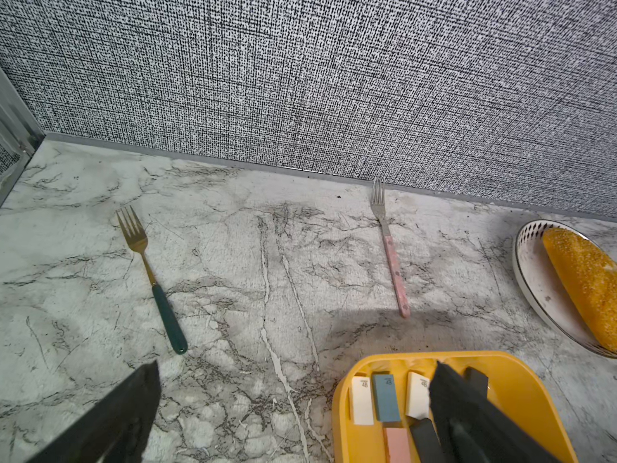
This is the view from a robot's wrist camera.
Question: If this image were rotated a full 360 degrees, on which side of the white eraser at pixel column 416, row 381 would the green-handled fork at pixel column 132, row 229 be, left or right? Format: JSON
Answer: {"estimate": "left"}

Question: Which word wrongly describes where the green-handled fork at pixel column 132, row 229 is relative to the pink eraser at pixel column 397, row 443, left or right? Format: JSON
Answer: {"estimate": "right"}

